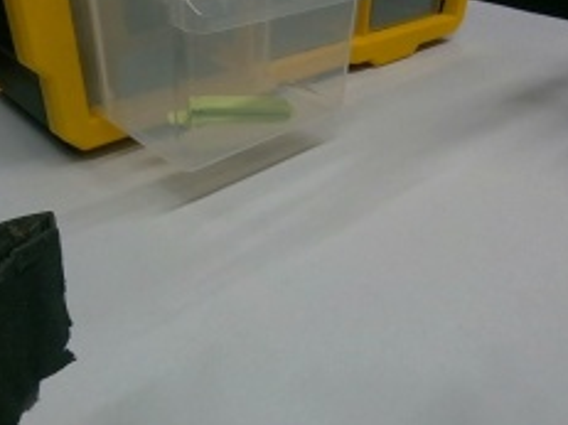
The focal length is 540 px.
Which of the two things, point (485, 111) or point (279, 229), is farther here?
point (485, 111)

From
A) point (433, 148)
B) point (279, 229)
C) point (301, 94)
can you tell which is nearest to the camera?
point (279, 229)

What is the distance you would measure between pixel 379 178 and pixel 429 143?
0.058 m

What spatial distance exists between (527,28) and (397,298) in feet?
1.502

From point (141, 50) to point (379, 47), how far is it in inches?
10.08

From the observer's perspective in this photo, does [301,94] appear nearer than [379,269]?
No

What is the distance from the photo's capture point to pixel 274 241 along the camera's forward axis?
245 mm

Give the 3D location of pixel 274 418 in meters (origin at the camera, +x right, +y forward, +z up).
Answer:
(-0.003, 0.169, -0.066)

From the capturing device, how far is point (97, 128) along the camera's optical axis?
0.291 meters

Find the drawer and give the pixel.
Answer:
(229, 42)

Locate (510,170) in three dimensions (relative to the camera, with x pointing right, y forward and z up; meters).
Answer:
(0.130, 0.308, 0.024)

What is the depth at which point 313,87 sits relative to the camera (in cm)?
28.7

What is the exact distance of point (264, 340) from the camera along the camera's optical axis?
7.73 inches

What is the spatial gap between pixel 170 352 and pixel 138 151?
158mm

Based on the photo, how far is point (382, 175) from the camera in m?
0.299

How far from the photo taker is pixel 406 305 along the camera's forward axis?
214mm

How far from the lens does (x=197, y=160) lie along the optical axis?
0.822ft

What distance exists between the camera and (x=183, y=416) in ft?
0.551
